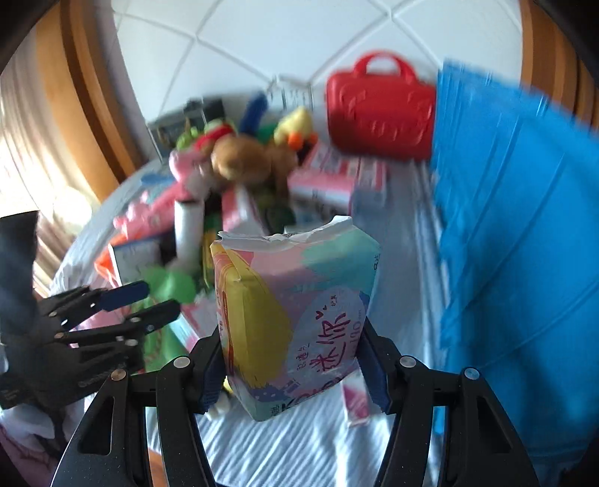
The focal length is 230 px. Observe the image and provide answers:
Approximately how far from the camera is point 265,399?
8.1 cm

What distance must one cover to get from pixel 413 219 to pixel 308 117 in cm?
31.6

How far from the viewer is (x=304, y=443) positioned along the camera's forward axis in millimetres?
207

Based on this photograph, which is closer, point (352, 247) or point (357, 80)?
point (352, 247)

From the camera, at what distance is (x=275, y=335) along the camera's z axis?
7.5 cm

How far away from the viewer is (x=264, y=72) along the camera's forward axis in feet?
1.753

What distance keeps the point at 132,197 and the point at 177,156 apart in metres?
0.377

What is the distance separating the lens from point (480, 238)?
0.145 metres

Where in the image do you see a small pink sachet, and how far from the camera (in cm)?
[356,401], 22.1 cm

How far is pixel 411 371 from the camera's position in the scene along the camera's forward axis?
2.68 inches

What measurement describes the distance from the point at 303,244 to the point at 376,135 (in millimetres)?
536

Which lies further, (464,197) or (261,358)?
(464,197)

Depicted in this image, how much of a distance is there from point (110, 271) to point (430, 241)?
55.5 centimetres

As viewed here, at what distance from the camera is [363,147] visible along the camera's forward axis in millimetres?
530

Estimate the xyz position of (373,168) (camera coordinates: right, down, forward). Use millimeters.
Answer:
(160, -179, 435)

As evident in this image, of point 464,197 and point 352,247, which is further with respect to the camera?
point 464,197

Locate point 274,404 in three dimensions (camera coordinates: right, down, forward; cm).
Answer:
(-0.9, 6.3, 8.3)

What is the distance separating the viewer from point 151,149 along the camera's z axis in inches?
31.41
